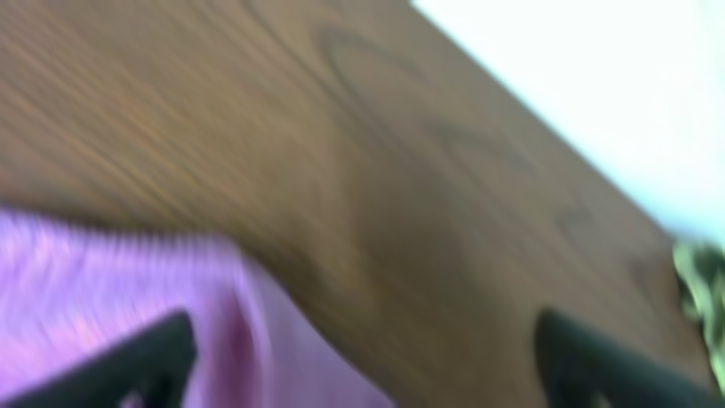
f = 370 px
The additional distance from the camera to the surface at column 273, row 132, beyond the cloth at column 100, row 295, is 6.6 cm.
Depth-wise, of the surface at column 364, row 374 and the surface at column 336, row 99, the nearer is the surface at column 364, row 374.
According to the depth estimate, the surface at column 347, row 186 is 22.7 cm from the camera.
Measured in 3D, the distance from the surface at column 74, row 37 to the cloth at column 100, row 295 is 13.2 cm.
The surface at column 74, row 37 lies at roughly 18.3 cm from the camera.
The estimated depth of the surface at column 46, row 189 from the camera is 15.7 cm.
